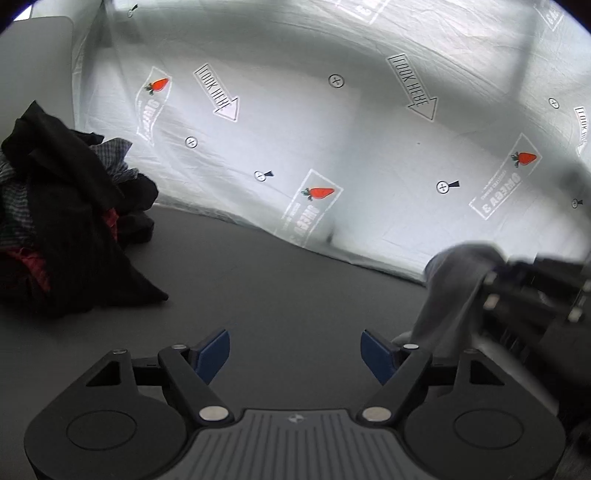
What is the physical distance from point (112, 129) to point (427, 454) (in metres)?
0.86

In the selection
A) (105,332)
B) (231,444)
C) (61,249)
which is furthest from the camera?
(105,332)

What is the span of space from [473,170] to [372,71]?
0.29m

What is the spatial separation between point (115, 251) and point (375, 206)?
53.4 cm

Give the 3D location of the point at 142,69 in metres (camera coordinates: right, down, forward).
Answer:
(-0.374, -0.486, 0.470)

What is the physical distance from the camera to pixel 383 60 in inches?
15.72

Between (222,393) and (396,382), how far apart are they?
0.34 metres

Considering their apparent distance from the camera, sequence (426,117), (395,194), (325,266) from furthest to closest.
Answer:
(325,266) > (395,194) > (426,117)

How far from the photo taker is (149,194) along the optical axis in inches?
20.37

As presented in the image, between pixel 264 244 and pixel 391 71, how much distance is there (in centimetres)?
48.3

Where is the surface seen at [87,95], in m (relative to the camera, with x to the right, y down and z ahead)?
(-0.600, -0.497, 0.506)

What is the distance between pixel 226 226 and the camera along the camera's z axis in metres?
0.68

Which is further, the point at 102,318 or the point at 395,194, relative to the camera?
the point at 395,194

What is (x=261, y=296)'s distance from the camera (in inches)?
20.59

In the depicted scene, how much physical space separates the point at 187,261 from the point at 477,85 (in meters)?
0.71

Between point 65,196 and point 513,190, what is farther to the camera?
point 513,190

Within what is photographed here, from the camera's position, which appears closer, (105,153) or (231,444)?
(231,444)

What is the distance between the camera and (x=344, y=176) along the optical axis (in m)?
0.55

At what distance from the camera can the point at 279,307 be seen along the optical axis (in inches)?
20.31

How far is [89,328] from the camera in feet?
1.15

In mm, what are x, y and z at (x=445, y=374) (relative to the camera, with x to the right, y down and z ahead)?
(53, 38, 82)

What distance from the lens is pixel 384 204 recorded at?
1.867 feet

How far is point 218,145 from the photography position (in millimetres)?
573
